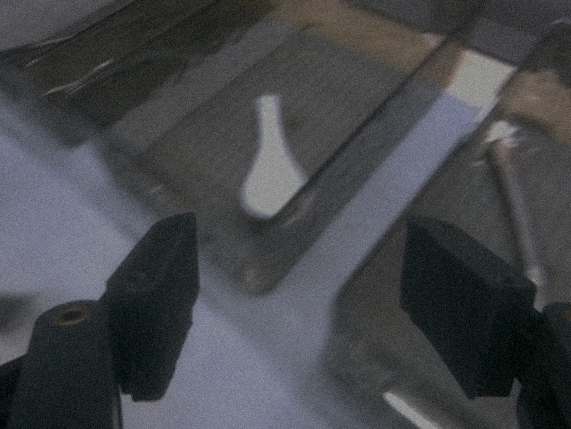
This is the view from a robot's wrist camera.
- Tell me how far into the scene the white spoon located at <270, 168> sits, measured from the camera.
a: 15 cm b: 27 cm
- b
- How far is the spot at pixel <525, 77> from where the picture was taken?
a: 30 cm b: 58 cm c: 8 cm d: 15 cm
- a
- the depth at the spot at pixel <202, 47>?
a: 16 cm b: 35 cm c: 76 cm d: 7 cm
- b
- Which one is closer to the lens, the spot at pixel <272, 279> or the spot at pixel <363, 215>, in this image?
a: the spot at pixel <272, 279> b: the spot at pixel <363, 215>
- a
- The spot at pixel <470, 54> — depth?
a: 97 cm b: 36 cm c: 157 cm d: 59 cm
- b
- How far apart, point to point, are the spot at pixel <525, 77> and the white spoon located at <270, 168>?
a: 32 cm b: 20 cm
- b
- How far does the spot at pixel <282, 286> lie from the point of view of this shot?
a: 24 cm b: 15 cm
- a
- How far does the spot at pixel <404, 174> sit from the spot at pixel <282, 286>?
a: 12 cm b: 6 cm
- a
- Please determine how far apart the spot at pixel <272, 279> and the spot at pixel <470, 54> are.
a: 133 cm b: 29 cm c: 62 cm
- b
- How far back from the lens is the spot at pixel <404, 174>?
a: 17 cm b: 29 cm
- b
